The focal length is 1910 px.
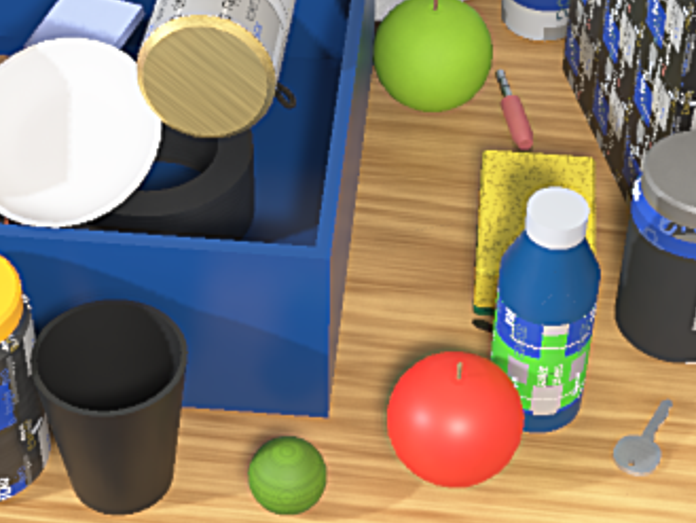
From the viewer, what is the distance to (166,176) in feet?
3.734

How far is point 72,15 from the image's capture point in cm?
111.5

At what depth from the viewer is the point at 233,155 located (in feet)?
3.547

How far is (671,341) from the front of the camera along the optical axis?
1.025m

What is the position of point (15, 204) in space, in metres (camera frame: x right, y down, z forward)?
(-0.179, -0.031, 1.038)

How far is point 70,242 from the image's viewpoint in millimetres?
936

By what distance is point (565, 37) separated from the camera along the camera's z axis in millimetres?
1198

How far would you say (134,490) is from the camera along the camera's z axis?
95.1 centimetres

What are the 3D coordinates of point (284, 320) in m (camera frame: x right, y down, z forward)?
(-0.032, 0.030, 0.962)

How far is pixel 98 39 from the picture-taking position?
1.101 metres

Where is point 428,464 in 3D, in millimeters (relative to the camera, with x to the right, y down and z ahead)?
(40, 101, 949)

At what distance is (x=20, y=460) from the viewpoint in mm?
955
